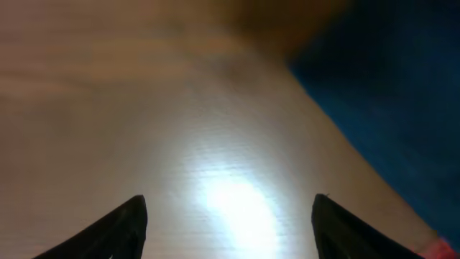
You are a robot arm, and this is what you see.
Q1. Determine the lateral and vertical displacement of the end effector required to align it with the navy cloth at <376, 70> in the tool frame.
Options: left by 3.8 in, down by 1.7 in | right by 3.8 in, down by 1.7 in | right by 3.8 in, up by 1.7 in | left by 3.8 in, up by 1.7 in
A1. right by 3.8 in, up by 1.7 in

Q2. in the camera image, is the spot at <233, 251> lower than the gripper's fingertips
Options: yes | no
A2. yes

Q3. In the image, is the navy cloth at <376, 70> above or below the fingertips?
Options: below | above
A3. above

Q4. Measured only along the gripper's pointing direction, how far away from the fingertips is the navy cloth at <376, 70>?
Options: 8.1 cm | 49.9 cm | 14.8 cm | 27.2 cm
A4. 8.1 cm

